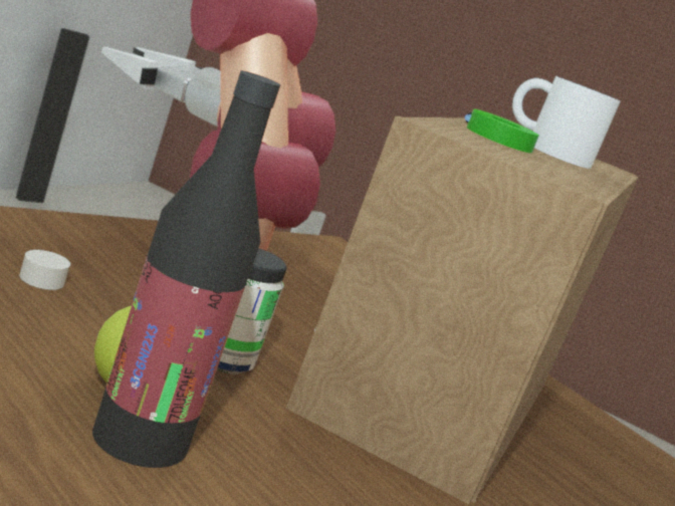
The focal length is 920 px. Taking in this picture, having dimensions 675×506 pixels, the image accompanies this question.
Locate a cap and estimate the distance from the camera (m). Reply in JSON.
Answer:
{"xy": [44, 269], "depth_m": 0.930}

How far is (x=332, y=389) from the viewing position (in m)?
0.852

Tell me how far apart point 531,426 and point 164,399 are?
506 millimetres

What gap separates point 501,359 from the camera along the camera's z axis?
78.8 cm

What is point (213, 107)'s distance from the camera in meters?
1.231

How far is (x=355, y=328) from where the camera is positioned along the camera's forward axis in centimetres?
83.5

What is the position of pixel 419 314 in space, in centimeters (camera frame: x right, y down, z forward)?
(7.2, 5.5, 81.0)

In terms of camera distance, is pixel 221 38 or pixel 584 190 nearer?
pixel 584 190

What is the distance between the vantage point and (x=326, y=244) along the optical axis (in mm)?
1452

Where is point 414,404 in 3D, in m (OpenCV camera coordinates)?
(0.069, 0.136, 0.824)

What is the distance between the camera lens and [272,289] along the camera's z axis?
878mm

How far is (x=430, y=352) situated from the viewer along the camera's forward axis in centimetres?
81.1

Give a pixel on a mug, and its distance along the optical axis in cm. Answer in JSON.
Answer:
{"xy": [569, 119], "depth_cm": 96.0}

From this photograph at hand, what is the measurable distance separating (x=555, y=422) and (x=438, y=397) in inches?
12.61

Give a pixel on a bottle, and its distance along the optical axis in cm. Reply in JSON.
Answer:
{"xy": [188, 294], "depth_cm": 66.0}

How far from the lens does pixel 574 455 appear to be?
100.3 cm

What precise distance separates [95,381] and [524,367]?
0.368m

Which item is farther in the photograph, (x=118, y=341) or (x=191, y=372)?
(x=118, y=341)

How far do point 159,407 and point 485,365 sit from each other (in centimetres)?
28.2

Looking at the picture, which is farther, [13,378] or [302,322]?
[302,322]
